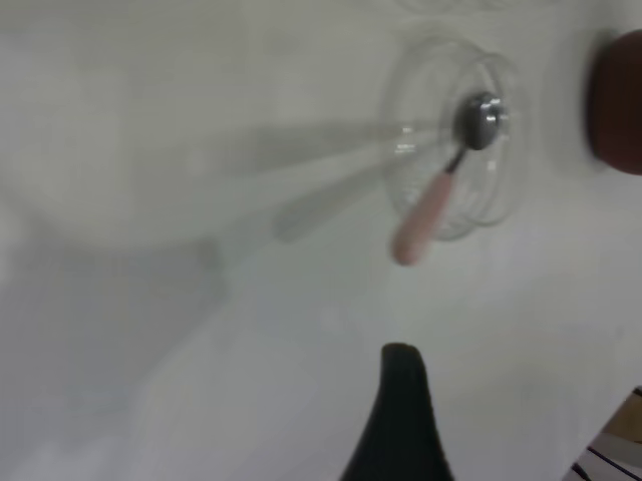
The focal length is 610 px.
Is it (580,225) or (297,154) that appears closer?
(297,154)

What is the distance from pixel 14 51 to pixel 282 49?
0.091 metres

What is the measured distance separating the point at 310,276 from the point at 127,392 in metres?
0.082

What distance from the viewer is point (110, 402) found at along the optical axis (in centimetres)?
18.7

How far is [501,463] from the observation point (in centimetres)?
38.2

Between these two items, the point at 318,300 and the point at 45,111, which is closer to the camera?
the point at 45,111

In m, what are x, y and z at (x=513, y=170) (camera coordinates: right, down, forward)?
(0.104, -0.043, 0.347)

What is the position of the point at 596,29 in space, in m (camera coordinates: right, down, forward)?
(0.172, -0.140, 0.397)

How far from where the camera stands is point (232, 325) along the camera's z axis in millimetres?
217

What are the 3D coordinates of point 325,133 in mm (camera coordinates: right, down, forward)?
(-1, -44, 239)

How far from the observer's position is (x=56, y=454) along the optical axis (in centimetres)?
17.6

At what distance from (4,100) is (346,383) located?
0.171 metres

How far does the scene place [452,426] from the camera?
1.098 feet

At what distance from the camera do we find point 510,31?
0.326 meters

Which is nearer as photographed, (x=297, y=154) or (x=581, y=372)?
(x=297, y=154)

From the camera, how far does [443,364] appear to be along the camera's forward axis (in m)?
0.320

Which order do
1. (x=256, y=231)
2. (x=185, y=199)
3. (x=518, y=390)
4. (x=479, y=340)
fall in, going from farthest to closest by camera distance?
1. (x=518, y=390)
2. (x=479, y=340)
3. (x=256, y=231)
4. (x=185, y=199)

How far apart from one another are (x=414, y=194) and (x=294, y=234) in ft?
0.247

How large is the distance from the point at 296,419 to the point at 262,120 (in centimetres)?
11.8

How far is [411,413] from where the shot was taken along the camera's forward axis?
95mm

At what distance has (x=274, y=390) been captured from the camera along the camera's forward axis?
0.235 metres

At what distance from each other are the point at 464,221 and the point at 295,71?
0.440 ft

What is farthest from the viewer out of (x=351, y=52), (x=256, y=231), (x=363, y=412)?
(x=363, y=412)
